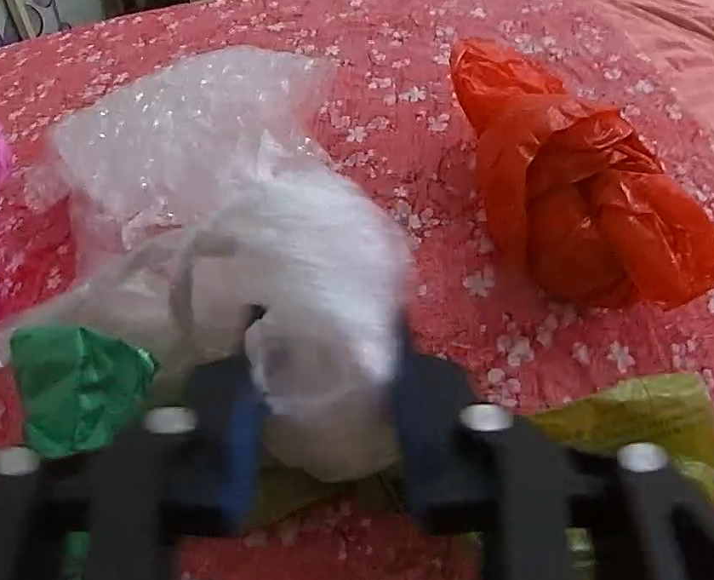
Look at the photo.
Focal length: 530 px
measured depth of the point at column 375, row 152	22.5 cm
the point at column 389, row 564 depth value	12.9 cm
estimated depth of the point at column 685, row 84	65.1 cm
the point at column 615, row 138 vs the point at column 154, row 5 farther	the point at column 154, row 5
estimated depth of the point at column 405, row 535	13.4 cm
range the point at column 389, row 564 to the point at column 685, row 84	81.6 cm
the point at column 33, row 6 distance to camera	134.9 cm
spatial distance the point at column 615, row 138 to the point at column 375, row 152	10.7 cm
